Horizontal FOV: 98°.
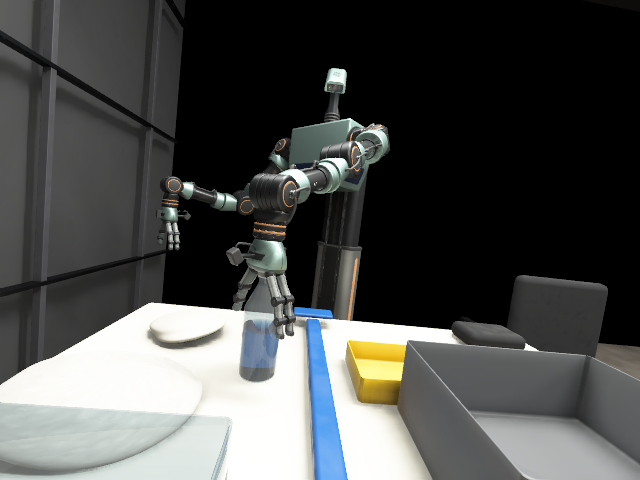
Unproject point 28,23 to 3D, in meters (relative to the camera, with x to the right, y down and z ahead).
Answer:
(-1.029, -0.764, 0.981)

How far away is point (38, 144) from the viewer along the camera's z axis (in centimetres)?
106.7

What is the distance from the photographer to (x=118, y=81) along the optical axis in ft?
4.792

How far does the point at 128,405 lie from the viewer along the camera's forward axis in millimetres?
389

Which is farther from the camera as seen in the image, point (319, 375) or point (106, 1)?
point (106, 1)

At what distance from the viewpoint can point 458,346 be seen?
1.657 ft

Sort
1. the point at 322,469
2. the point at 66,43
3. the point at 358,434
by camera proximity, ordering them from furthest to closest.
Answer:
the point at 66,43 > the point at 358,434 > the point at 322,469

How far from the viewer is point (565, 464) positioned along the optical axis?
1.375ft

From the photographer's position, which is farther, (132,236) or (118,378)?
(132,236)

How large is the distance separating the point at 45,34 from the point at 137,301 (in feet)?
4.442

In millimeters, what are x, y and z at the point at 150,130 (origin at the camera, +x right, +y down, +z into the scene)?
(-1013, -655, 1661)

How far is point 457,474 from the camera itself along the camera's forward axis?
0.318 meters

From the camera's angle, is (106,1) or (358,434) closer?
(358,434)

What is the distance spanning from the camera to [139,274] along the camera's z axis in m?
1.725

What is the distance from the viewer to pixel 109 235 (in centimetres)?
152.6

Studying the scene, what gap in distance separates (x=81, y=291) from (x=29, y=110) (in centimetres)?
81.6

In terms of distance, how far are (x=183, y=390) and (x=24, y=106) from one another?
1242 mm

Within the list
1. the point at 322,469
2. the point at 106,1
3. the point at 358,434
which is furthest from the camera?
the point at 106,1

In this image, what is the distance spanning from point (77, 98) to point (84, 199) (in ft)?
1.457

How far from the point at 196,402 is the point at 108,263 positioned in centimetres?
136.0

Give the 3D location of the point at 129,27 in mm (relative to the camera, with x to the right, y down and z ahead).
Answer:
(-1027, -1145, 1498)

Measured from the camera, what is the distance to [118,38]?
4.677ft

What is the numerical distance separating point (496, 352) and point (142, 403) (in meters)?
0.591
